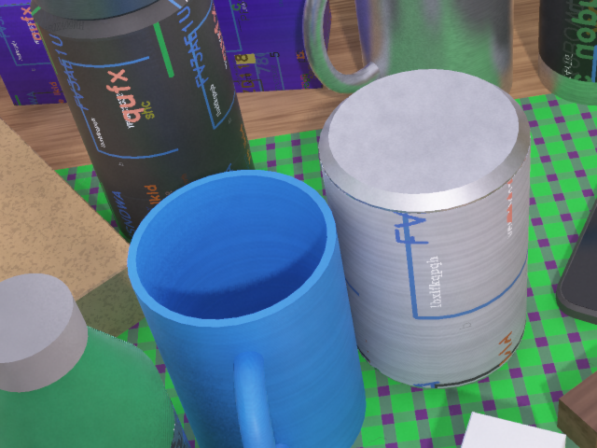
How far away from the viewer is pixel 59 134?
0.552 metres

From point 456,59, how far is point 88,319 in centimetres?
21.3

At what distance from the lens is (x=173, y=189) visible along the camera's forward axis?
43.7cm

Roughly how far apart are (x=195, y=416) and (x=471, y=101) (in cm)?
15.2

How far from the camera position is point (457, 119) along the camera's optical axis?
34.3 centimetres

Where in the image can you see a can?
[432,223]

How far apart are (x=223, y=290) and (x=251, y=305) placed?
0.017 m

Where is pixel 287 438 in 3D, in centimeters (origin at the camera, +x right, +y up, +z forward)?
(-0.4, -7.7, 35.5)

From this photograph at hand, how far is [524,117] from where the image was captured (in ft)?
1.126

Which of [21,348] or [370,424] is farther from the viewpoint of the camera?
[370,424]

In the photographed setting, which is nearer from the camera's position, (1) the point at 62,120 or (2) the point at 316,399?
(2) the point at 316,399

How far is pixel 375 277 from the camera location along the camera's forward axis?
35.5cm

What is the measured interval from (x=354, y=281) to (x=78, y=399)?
0.439 ft

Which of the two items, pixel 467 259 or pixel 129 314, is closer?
pixel 467 259

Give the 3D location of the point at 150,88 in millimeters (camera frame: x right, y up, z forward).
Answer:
(-60, 55, 398)

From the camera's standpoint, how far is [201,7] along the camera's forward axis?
397mm

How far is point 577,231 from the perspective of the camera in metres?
0.445

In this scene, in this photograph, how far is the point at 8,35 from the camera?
53.9cm
